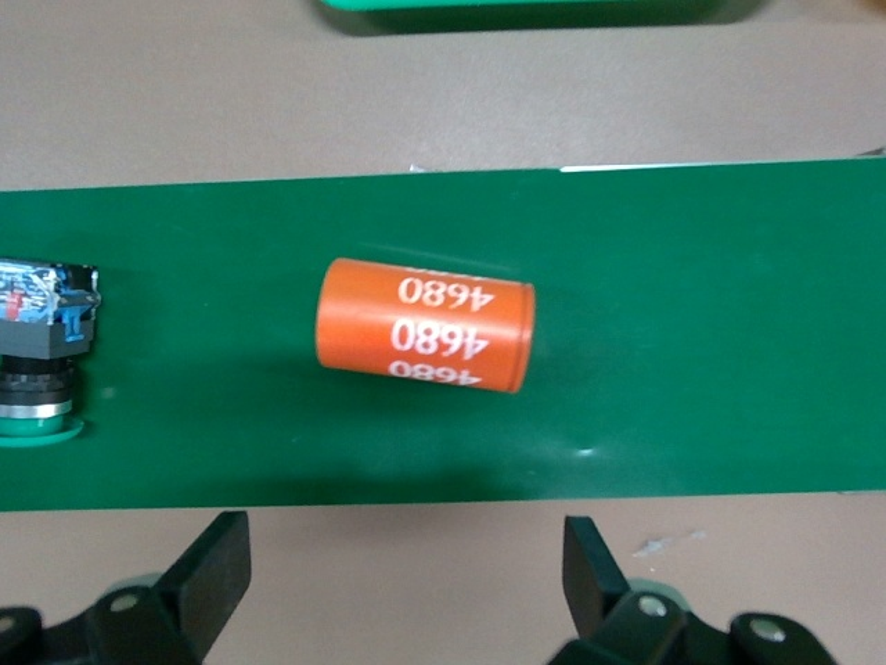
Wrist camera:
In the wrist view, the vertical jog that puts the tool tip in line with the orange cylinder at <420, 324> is 5.9 centimeters up.
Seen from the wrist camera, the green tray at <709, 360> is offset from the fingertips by 12.8 centimeters to the right.
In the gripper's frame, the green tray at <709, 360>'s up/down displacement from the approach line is 3.9 centimeters up.
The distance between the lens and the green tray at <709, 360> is 23.7 centimeters.
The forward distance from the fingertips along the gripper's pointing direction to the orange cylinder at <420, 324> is 3.9 centimeters.
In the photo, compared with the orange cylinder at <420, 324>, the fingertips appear lower.
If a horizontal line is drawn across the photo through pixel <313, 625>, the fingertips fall above it.
